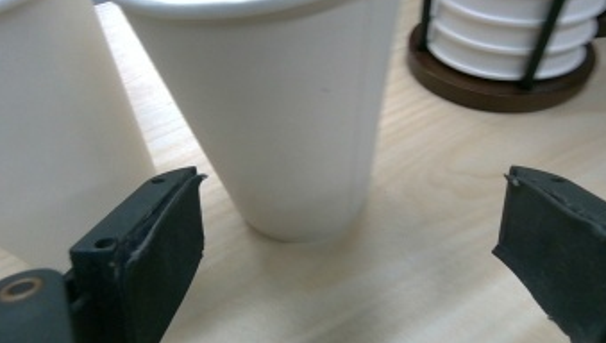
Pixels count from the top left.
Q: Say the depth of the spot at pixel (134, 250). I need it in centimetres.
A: 6.9
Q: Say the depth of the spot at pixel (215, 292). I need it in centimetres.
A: 14.7
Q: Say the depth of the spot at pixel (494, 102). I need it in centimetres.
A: 19.6
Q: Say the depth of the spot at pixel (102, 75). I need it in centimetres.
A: 12.8
